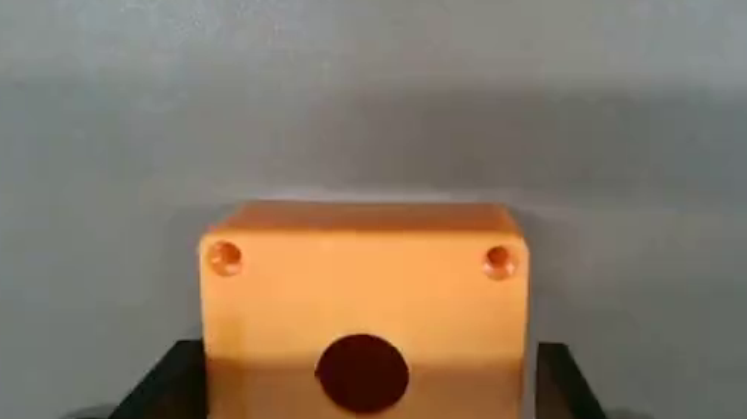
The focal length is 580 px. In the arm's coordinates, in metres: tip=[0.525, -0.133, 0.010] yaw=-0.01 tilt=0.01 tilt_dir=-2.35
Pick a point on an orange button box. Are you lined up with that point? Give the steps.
Orange button box: at (362, 357)
Going straight down, the gripper lands at: (375, 351)
Gap right in the image ~ -0.002 m
Gap up in the image ~ 0.007 m
Image right, in the arm's axes = (cos(yaw), sin(yaw)) = (cos(-0.01), sin(-0.01)) = (1.000, -0.010)
Image up, in the arm's axes = (-sin(yaw), cos(yaw)) = (0.010, 1.000)
Move = gap right * image right + gap up * image up = -0.002 * (1.000, -0.010) + 0.007 * (0.010, 1.000) = (-0.002, 0.007) m
New position = tip + move = (0.525, -0.133) + (-0.002, 0.007) = (0.523, -0.126) m
Length of the move = sqrt((-0.002)**2 + 0.007**2) = 0.007 m
Lined up (within 0.02 m)? 0.007 < 0.02, so yes
